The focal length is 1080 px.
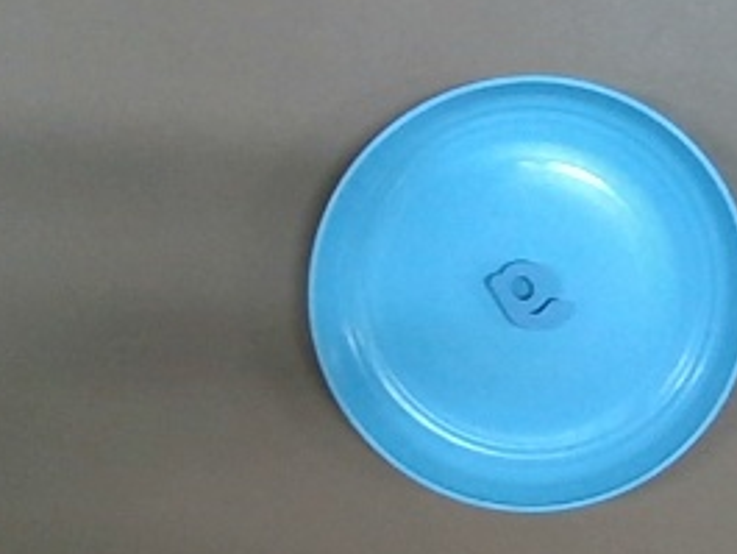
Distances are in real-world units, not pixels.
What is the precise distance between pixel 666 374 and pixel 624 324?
0.030 m

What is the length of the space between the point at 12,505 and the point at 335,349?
0.181 meters

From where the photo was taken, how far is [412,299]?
0.499 meters

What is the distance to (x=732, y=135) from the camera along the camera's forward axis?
1.539ft

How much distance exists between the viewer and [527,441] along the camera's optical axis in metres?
0.502

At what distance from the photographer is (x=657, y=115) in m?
0.447

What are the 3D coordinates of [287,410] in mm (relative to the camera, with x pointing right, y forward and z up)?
(-36, 525, -62)

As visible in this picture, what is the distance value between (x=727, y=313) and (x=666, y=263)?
0.036m

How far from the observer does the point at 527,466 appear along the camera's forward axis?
0.499m

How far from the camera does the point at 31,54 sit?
50.9cm

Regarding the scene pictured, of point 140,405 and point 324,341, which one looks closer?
point 324,341

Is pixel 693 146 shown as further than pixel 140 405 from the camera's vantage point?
No

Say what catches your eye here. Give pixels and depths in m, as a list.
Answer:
- blue plate (629, 405): 0.492 m

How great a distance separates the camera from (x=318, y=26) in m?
0.488

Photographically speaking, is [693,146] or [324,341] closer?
[693,146]

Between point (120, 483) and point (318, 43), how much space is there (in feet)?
0.753

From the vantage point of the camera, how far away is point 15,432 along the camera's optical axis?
546 mm

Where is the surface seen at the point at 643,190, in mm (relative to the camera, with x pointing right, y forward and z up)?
(124, 474, 39)
